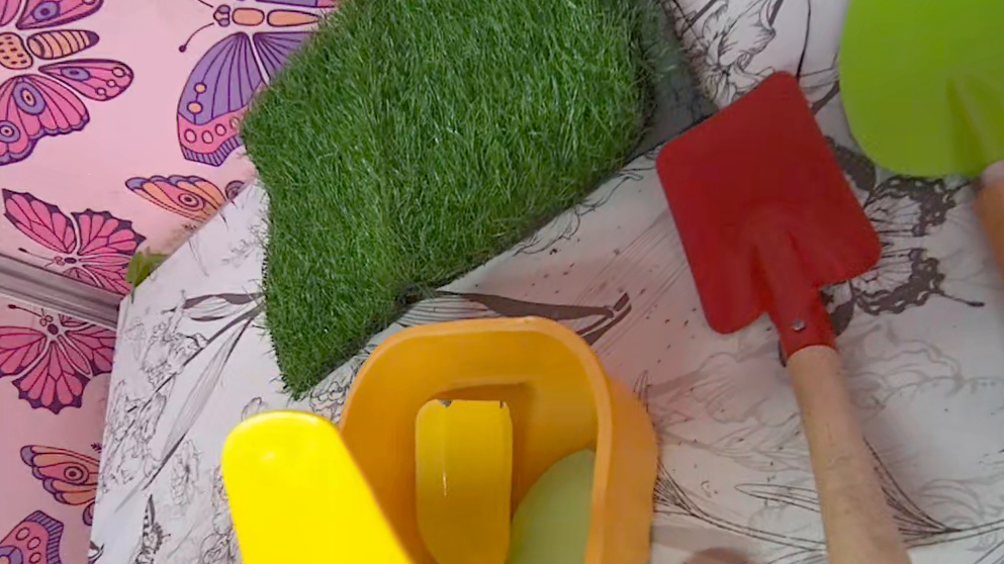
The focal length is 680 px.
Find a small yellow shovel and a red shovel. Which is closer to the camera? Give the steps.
Small yellow shovel: pixel (460, 491), depth ≈ 35.2 cm
Red shovel: pixel (764, 208), depth ≈ 28.3 cm
Comparison: 28.3 < 35.2
Answer: red shovel
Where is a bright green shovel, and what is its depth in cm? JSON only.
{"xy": [957, 39], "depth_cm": 24.9}
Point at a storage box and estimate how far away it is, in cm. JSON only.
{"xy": [629, 503], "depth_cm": 26.7}
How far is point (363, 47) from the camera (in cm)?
47.7
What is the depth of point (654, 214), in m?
0.334
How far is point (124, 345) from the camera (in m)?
0.792
